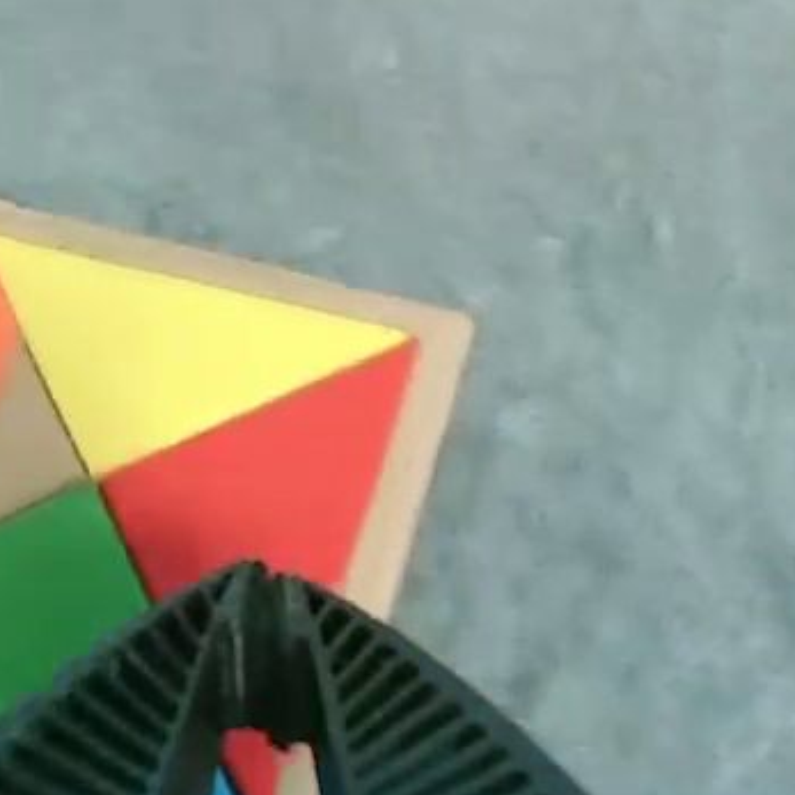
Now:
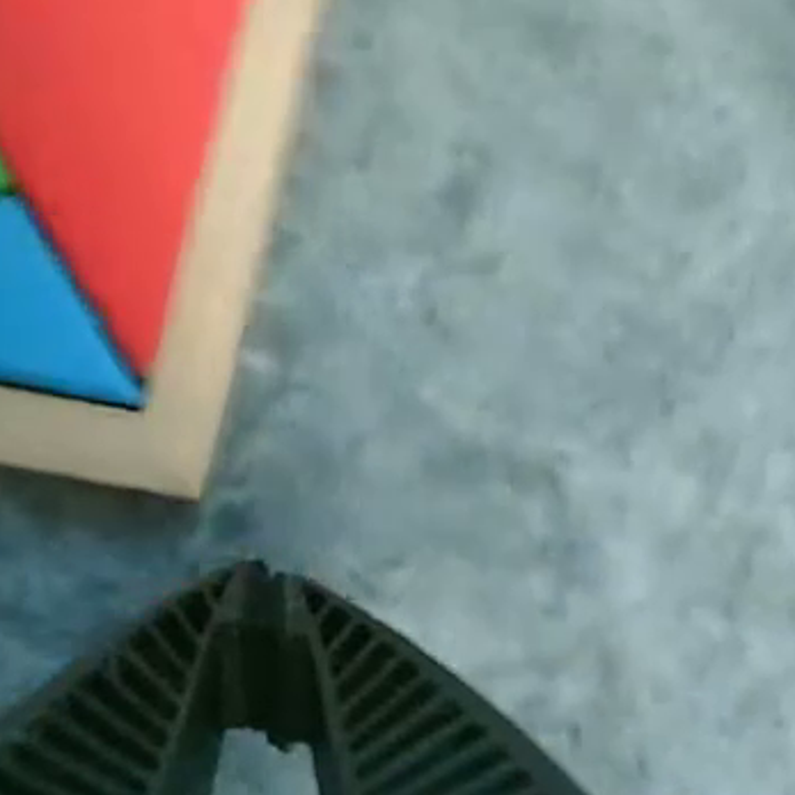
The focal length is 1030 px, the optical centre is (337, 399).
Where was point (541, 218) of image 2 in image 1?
[589, 713]
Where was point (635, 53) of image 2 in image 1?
[662, 584]
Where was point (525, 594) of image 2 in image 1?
out of view
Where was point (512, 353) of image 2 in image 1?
out of view
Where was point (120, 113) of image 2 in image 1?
hidden
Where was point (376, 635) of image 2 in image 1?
on the gripper
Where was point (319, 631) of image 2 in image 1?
on the gripper
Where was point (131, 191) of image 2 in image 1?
hidden
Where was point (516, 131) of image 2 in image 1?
[568, 637]
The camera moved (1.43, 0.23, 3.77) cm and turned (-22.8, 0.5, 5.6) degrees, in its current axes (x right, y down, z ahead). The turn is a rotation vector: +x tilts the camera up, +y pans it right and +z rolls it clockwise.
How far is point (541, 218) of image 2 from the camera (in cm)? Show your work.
Same point in image 1: (589, 713)
Lens distortion: small
Without the rotation = (589, 713) rotated by (22.8, -0.5, -5.6) degrees = (580, 269)
Shift in y = 269 - 218 = 51 px
Pixels from centre = 269 - 399 = -130 px
Depth = (focal length * move down - pixels from centre * move ahead) / shift = (1030 * 0.23 - (-130) * 3.77) / 51 = (236.9 - (-490.1)) / 51 = 727 / 51 = 14.3 cm
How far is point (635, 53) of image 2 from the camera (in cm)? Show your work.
Same point in image 1: (662, 584)
Lens distortion: small
Without the rotation = (662, 584) rotated by (22.8, -0.5, -5.6) degrees = (653, 136)
Shift in y = 136 - 53 = 83 px
Pixels from centre = 136 - 399 = -263 px
Depth = (focal length * move down - pixels from centre * move ahead) / shift = (1030 * 0.23 - (-263) * 3.77) / 83 = (236.9 - (-991.51)) / 83 = 1228.41 / 83 = 14.8 cm
